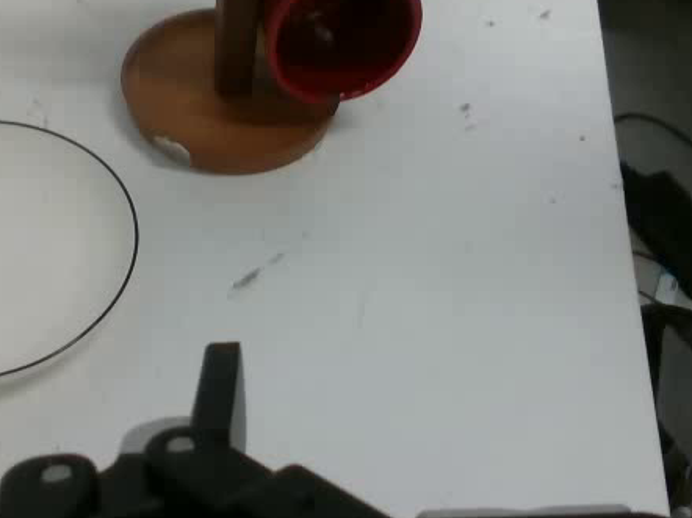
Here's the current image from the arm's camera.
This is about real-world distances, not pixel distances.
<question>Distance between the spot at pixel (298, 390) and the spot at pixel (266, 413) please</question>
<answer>2.3 cm or so.</answer>
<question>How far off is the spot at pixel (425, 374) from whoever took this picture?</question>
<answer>I'd say 54.2 cm.</answer>
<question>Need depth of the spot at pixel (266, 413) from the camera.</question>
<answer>Close to 51.1 cm.</answer>
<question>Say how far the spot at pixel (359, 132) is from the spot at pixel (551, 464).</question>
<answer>Just about 25.8 cm.</answer>
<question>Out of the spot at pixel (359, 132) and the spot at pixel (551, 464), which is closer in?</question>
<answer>That's the spot at pixel (551, 464).</answer>
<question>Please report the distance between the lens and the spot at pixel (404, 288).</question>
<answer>The depth is 57.6 cm.</answer>
